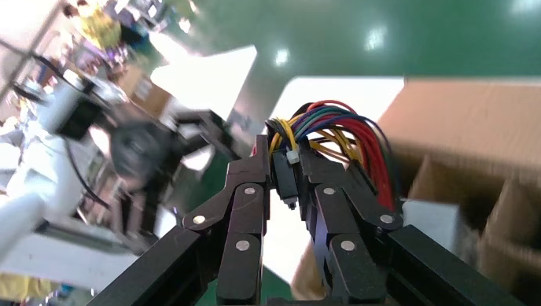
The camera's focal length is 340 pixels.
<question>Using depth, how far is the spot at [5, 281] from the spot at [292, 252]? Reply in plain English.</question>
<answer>roughly 95.6 inches</answer>
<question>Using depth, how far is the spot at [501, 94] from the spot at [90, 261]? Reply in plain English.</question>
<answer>roughly 77.4 inches</answer>
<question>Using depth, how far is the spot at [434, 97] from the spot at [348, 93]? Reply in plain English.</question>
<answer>roughly 19.8 inches</answer>
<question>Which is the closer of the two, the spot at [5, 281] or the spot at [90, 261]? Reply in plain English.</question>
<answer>The closer one is the spot at [90, 261].</answer>
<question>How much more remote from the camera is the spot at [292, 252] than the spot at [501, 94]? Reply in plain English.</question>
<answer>Roughly 17.1 inches.</answer>
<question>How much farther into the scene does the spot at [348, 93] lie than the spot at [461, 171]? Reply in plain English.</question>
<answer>The spot at [348, 93] is 21.8 inches farther back.</answer>
